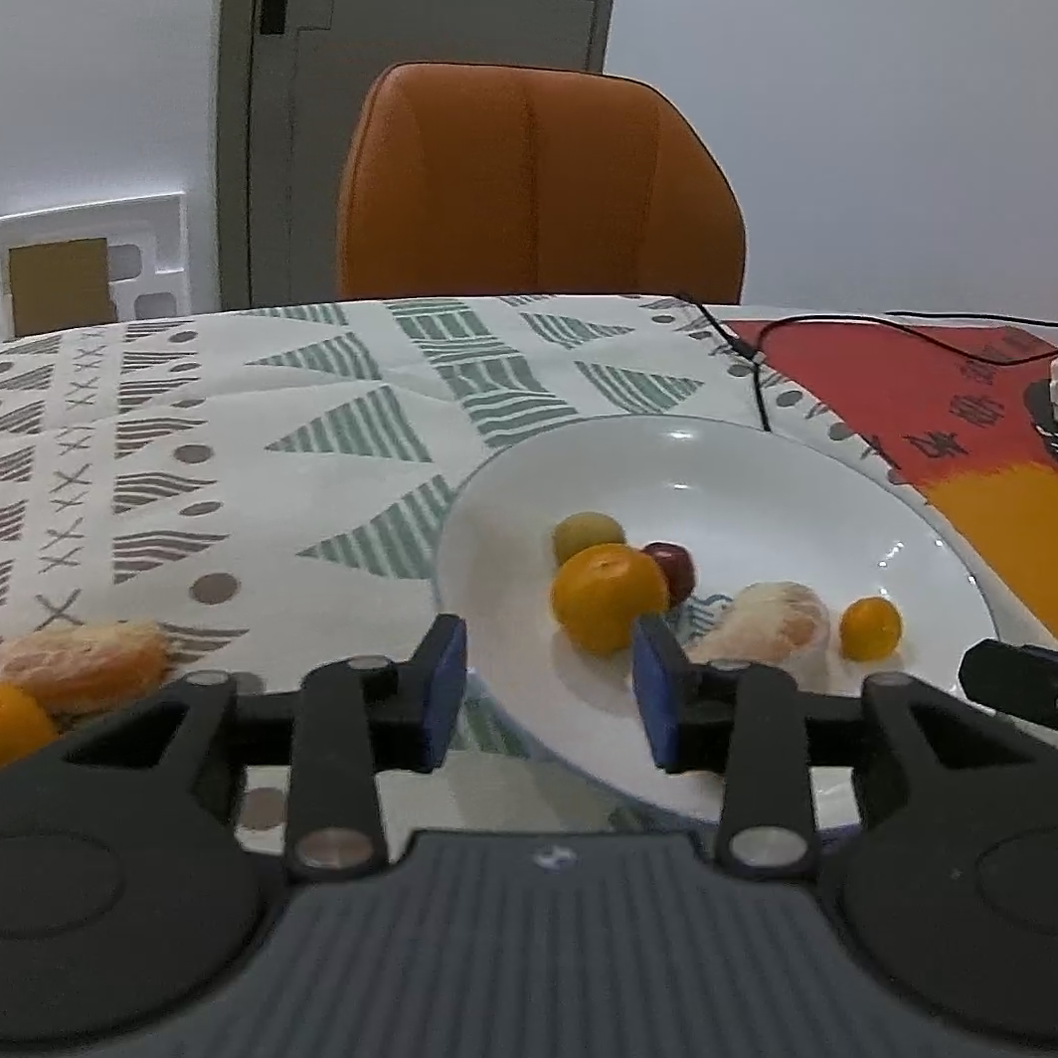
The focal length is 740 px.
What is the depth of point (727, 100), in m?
1.22
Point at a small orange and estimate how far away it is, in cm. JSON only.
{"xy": [871, 628], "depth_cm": 24.7}
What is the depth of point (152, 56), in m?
1.19
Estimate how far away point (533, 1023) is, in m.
0.04
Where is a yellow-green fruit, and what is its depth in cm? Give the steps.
Position in the image: (588, 534)
Endpoints: (552, 544), (617, 523)
Size in pixels = sqrt((617 - 552)**2 + (544 - 523)**2) = 68 px
Actual size ~ 2.5 cm
Depth = focal length * actual size / size in pixels = 740 * 2.5 / 68 = 27.2 cm
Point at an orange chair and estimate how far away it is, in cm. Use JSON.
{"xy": [536, 191], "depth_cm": 76.6}
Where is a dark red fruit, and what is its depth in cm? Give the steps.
Position in the image: (672, 569)
Endpoints: (660, 542), (689, 598)
Size in pixels = sqrt((689 - 660)**2 + (598 - 542)**2) = 63 px
Actual size ~ 2.3 cm
Depth = focal length * actual size / size in pixels = 740 * 2.3 / 63 = 27.0 cm
